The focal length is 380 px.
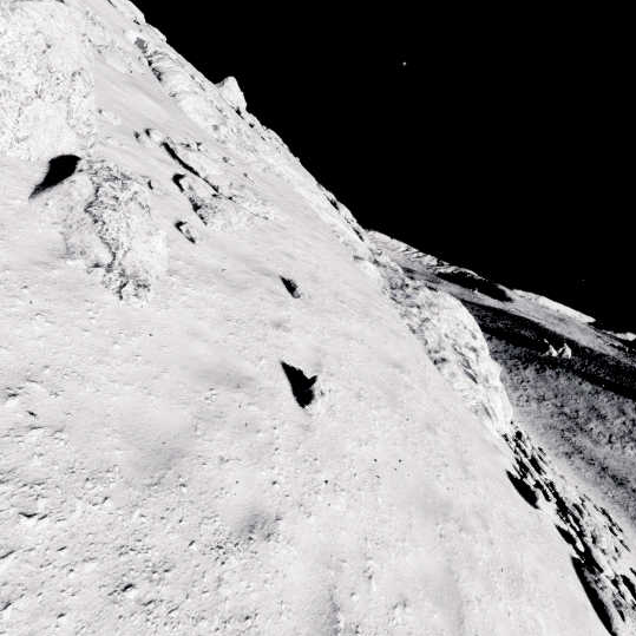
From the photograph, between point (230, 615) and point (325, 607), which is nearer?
point (230, 615)

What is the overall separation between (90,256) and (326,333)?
5.15m

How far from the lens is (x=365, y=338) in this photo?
408 inches

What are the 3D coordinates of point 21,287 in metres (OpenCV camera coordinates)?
(-3.42, -0.36, 4.29)

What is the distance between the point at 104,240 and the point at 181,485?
12.2ft

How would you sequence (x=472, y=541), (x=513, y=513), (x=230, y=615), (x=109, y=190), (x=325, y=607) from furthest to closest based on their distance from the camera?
(x=513, y=513)
(x=472, y=541)
(x=109, y=190)
(x=325, y=607)
(x=230, y=615)

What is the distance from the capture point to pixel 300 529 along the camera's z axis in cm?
437

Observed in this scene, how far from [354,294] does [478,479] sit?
654 centimetres

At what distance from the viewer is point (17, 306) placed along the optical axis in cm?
408

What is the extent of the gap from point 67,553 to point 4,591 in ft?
1.31

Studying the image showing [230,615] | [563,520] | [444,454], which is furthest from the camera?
[563,520]

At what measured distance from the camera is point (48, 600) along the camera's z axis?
2.58 m

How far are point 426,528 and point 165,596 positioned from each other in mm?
4236

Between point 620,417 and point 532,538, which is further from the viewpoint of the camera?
point 620,417

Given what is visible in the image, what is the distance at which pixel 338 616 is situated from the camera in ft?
12.8

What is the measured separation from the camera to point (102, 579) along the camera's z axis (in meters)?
2.85

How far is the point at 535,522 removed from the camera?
9.65 metres

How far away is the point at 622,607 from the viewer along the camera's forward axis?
8.86 meters

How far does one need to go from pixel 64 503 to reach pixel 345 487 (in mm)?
3502

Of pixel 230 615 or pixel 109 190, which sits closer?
pixel 230 615

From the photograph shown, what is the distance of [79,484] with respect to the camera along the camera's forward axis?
3.21 m

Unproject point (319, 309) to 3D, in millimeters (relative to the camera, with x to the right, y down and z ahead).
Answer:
(25, -222, 9710)

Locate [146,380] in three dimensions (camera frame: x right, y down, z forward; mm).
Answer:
(-2041, 741, 4487)
